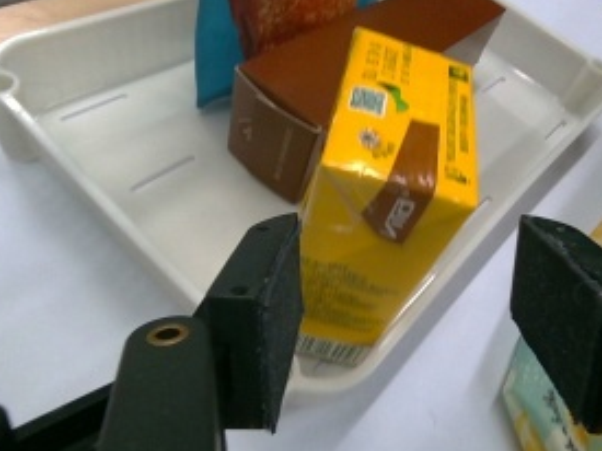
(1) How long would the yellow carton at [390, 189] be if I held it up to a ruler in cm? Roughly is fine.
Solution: 12 cm
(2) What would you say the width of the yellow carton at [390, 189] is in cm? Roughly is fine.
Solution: 4 cm
